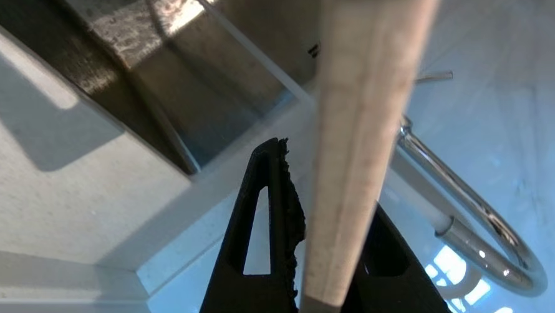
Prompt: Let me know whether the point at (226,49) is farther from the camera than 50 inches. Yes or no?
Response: No

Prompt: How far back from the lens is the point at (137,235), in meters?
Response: Roughly 0.500 meters

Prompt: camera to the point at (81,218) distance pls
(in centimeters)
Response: Roughly 39.4 centimeters

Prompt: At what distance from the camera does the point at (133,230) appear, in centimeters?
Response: Roughly 48.2 centimeters

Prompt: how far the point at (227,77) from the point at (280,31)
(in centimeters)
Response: Roughly 9.9 centimeters

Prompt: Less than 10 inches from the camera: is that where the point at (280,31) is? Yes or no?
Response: No

